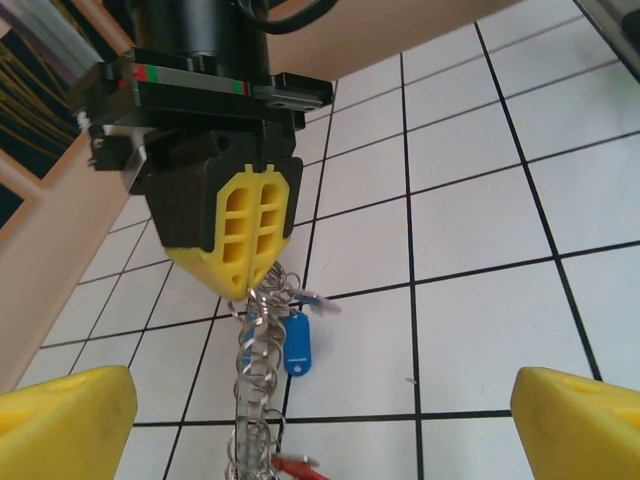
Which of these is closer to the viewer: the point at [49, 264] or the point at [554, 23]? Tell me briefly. Should be the point at [554, 23].
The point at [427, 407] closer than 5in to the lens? No
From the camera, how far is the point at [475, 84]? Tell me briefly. Close to 16.9in.
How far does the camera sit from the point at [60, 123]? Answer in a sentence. It's about 25.9in away.
